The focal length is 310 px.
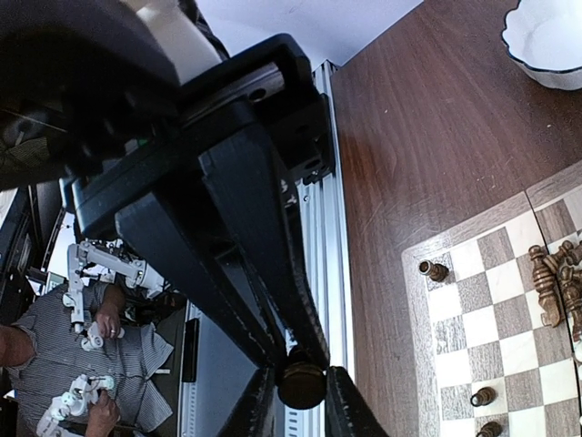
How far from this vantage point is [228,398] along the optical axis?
498mm

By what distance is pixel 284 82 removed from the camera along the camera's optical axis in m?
0.10

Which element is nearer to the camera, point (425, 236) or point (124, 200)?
point (124, 200)

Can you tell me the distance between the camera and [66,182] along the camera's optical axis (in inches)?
3.58

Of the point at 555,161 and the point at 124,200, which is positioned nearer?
the point at 124,200

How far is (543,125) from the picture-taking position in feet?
0.77

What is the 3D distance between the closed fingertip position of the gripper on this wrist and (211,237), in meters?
0.06

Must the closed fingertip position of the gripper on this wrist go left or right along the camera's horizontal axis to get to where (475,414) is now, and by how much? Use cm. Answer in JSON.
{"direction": "right", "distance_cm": 14.5}

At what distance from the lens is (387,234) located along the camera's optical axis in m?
0.36

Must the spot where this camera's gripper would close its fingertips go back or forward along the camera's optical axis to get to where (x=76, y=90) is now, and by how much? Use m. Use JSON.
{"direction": "back", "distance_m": 0.060}

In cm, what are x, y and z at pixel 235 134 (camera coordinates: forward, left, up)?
(8.3, 1.7, 2.3)

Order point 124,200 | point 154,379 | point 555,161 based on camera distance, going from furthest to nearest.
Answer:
point 154,379
point 555,161
point 124,200

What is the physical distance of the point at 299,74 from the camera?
3.69 inches

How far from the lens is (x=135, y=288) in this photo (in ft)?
3.25

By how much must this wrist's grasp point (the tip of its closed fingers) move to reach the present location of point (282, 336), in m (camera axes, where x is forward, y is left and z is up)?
(0.021, 0.007, 0.008)

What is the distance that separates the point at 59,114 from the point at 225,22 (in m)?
0.65

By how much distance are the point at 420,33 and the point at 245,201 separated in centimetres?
50.2

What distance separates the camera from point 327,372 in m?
0.09

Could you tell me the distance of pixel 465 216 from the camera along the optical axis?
0.29 m

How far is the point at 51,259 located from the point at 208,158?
328.7 centimetres

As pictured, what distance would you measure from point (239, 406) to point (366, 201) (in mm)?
366

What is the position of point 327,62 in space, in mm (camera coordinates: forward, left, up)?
(628, -72, 342)

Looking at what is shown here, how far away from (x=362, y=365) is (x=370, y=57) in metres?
0.51

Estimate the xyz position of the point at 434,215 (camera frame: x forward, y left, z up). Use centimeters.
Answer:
(31.8, -15.3, 0.1)

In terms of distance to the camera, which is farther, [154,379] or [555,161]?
[154,379]

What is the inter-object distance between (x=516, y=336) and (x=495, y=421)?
0.07m

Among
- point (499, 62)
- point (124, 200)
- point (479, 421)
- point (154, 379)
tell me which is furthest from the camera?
point (154, 379)
